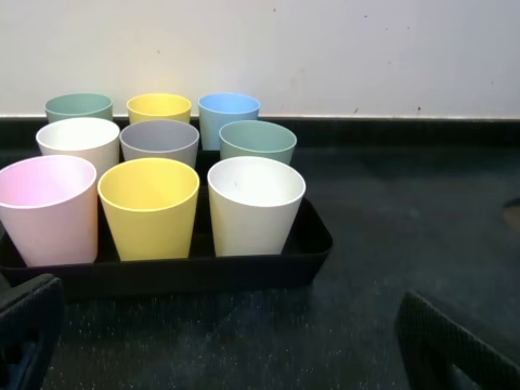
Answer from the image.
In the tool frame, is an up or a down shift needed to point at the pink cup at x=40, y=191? down
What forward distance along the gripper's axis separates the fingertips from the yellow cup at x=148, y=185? around 19.5cm
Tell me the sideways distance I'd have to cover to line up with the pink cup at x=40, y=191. 15.2cm to the left
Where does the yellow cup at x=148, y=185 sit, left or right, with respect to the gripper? left
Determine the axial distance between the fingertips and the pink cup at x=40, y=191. around 17.6cm
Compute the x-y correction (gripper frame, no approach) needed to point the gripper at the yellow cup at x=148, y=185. 6.6cm to the left, then 5.1cm down
